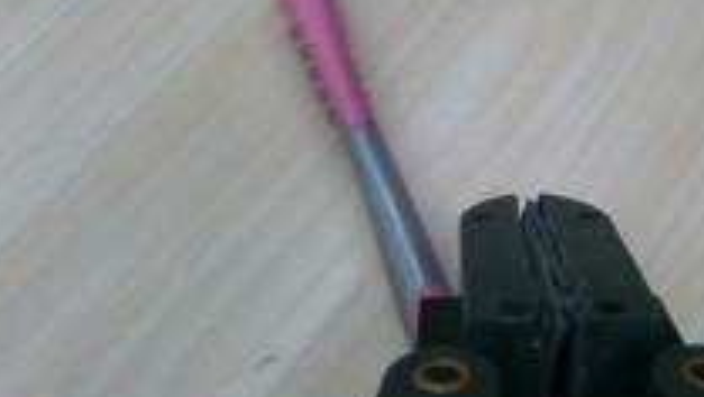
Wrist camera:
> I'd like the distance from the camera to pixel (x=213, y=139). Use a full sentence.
Pixel (x=213, y=139) appears at a camera distance of 5.5 inches.
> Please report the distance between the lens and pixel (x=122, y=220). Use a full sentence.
Relative to the camera, pixel (x=122, y=220) sits at a depth of 5.4 inches.
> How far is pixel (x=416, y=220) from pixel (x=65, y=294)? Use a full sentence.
The vector from pixel (x=416, y=220) to pixel (x=65, y=294) has a length of 2.4 inches.
